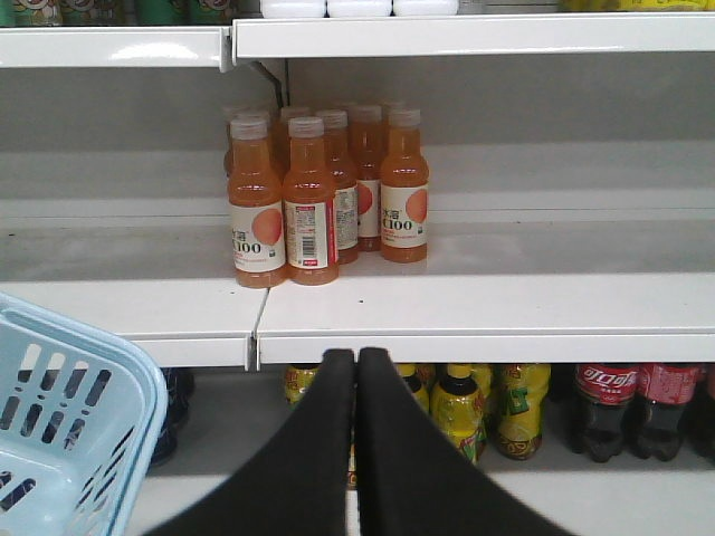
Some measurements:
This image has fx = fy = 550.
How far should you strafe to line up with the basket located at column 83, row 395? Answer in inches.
Left: 7.2 in
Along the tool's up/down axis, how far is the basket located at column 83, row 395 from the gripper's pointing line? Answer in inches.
Down: 6.2 in
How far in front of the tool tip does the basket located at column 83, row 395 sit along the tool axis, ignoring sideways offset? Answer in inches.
8.7 in
